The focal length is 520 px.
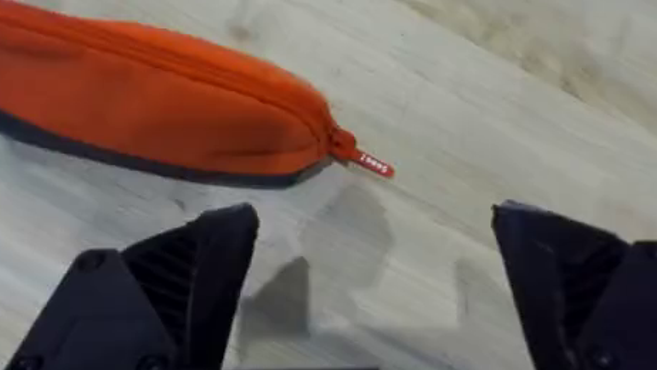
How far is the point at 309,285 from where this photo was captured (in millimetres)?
343

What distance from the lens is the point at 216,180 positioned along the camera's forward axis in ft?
1.174

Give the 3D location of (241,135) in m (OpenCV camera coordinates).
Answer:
(-0.051, -0.029, 0.313)

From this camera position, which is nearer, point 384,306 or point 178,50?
point 178,50

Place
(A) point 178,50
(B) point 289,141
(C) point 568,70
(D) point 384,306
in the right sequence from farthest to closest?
(C) point 568,70 → (D) point 384,306 → (B) point 289,141 → (A) point 178,50

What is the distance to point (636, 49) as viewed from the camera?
394mm

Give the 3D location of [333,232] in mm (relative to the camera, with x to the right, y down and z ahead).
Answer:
(4, 32, 352)

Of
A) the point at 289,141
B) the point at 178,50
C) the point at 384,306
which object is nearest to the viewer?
the point at 178,50

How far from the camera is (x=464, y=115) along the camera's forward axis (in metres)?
0.375

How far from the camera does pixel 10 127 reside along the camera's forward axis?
13.92 inches

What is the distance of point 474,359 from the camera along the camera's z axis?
0.336 meters

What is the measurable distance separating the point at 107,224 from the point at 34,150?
7.0cm

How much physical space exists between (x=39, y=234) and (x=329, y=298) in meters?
0.188

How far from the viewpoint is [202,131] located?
0.310 meters

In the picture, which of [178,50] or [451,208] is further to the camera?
[451,208]

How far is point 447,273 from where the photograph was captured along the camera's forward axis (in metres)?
0.348

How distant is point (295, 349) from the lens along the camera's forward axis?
33.4cm

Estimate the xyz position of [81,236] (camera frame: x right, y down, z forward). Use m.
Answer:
(-0.156, 0.033, 0.346)

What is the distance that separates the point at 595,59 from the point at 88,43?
0.351 meters

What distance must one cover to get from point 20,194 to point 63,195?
26mm

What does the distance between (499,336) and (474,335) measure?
1.8 centimetres

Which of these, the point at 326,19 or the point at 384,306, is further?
the point at 326,19
